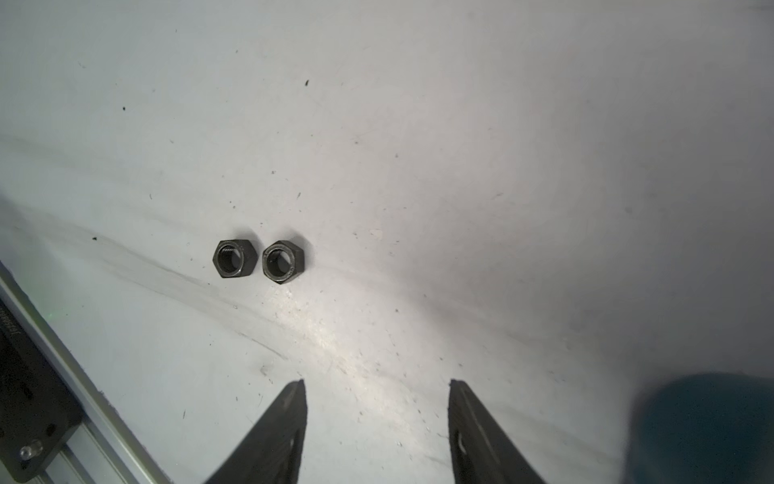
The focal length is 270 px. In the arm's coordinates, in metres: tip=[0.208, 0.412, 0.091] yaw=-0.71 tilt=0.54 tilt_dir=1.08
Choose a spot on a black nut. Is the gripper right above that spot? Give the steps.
Black nut: at (283, 254)
Spot straight below the gripper: (396, 337)
Offset right in the image ≈ -0.074 m
Offset up in the image ≈ 0.047 m
Image right, in the arm's axes = (cos(yaw), sin(yaw)) = (cos(-0.71), sin(-0.71)) = (0.758, -0.652)
Image up, in the arm's axes = (-sin(yaw), cos(yaw)) = (0.652, 0.758)
Move = offset right * image right + offset up * image up = -0.074 * (0.758, -0.652) + 0.047 * (0.652, 0.758) = (-0.025, 0.084) m
Target = tip + move = (0.208, 0.412) + (-0.025, 0.084) = (0.183, 0.496) m
Distance to move = sqrt((-0.025)^2 + 0.084^2) = 0.088 m
Lined up (within 0.02 m)? 0.088 >= 0.02, so no
